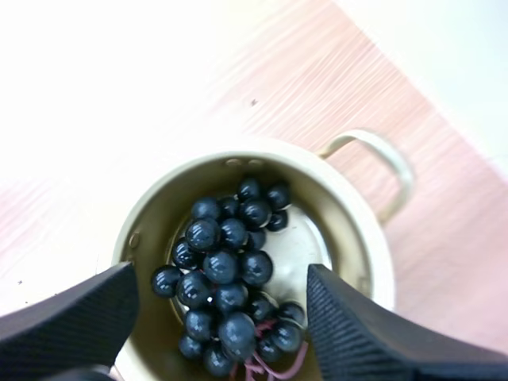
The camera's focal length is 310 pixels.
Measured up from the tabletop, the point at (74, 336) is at 158 millimetres.
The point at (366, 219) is 73 millimetres above the tabletop.
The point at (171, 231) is 27 millimetres above the tabletop.
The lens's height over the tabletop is 238 millimetres.
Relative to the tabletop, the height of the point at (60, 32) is 0 millimetres.
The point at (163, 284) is 47 millimetres above the tabletop.
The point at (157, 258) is 31 millimetres above the tabletop.
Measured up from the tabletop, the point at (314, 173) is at 71 millimetres.
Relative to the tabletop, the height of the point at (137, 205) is 68 millimetres.
